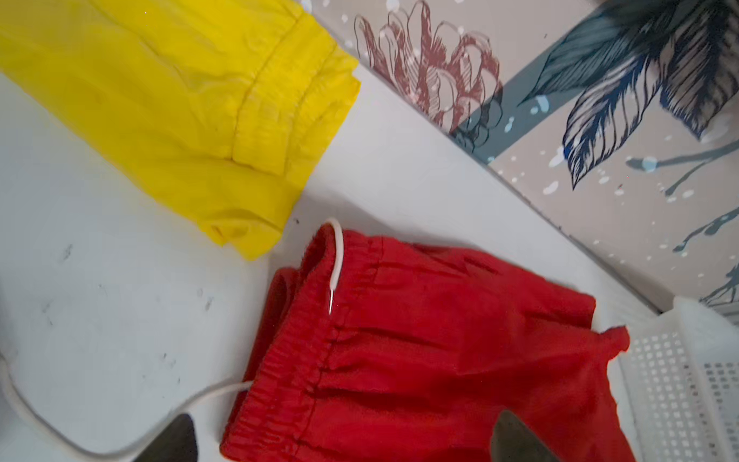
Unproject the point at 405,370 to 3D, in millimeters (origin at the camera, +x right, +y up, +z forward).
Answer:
(30, -112, 321)

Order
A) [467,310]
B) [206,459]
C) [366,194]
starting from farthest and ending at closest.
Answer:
1. [366,194]
2. [467,310]
3. [206,459]

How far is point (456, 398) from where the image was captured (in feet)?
1.16

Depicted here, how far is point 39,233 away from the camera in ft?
0.74

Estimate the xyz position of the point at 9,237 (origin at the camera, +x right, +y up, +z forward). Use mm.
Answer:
(-230, -4, 215)

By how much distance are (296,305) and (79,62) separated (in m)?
0.22

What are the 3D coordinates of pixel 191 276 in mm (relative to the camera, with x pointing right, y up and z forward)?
(-139, -32, 274)

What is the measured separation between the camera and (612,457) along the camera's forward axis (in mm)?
482

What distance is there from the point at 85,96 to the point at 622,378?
2.495ft

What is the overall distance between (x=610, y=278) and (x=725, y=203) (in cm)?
19.3

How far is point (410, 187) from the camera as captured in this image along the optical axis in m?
0.47

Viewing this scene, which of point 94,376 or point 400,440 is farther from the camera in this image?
point 400,440

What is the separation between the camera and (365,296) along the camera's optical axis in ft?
0.98

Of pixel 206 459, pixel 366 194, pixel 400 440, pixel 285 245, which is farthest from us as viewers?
pixel 366 194

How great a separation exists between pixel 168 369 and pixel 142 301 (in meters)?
0.05

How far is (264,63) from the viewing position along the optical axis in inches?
13.46

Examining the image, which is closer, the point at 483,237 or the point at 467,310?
the point at 467,310

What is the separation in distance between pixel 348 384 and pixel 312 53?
0.994 ft

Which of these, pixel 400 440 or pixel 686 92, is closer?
pixel 400 440

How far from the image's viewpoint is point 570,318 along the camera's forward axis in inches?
21.41

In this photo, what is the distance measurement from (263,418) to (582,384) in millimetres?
446

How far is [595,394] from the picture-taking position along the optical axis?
52.2 centimetres

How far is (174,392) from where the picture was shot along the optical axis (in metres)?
0.24
